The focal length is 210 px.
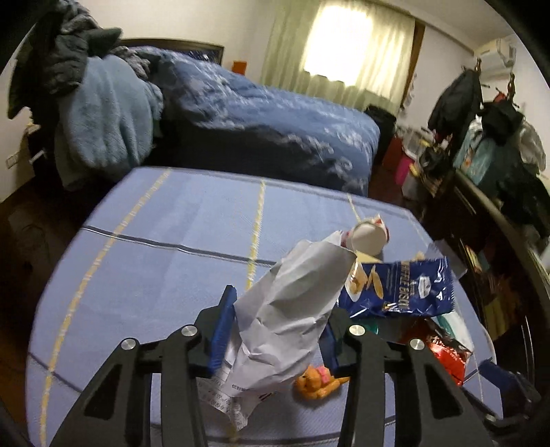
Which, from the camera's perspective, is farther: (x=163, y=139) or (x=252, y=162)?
(x=163, y=139)

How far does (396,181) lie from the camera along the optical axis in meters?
2.095

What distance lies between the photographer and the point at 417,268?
0.179 metres

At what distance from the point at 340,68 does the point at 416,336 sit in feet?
10.411

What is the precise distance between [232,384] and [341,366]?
0.045 meters

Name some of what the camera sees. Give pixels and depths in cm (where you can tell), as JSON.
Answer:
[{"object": "red snack bag", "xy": [447, 354]}, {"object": "paper cup", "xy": [368, 236], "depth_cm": 23.2}, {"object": "small orange toy-like scrap", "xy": [318, 378], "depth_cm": 11.7}, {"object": "crumpled white paper bag", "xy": [292, 309], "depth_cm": 8.5}, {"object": "blue biscuit bag", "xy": [399, 289], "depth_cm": 17.6}]

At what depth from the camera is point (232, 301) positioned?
4.04 inches

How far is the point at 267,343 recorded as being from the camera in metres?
0.080

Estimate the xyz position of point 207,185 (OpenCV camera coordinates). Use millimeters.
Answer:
(-94, -75, 297)

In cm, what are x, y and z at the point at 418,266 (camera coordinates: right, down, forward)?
(15.4, 3.2, 17.9)

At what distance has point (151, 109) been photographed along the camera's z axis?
1.468 feet

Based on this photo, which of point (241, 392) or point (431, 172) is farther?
point (431, 172)

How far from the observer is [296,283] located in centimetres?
8.8

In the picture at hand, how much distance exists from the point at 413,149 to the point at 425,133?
0.809ft

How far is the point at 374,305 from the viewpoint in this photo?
169 millimetres

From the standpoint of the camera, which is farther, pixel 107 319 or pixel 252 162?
pixel 252 162

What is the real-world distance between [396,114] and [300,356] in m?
3.117

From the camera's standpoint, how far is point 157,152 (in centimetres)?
56.2
